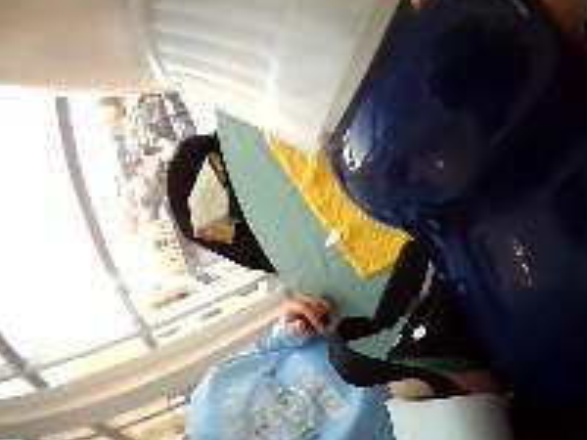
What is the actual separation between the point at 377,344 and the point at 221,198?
0.608 m

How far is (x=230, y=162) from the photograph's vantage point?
503 mm

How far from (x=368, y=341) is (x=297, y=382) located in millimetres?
190

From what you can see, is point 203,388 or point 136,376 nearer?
point 203,388

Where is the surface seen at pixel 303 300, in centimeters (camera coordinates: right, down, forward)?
(2.0, 14.4, 39.3)

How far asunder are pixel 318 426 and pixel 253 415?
0.136 meters

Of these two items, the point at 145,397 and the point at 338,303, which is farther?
the point at 145,397

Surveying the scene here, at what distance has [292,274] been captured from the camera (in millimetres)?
473

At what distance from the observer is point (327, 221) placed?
338 millimetres

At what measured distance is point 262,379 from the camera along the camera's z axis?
0.437m

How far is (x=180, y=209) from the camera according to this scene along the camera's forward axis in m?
0.804

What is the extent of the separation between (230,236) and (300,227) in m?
0.471

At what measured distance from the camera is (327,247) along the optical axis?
0.364 meters

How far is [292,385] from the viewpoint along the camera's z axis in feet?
1.359

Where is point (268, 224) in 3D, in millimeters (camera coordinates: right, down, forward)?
(-52, 9, 474)

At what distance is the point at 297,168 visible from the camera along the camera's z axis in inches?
13.63

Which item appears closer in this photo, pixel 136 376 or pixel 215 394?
pixel 215 394

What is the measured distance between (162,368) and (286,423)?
4.717 ft

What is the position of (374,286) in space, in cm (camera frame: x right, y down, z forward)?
(11.8, 9.5, 31.6)

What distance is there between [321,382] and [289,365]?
89mm

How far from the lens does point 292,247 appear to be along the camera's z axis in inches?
17.35
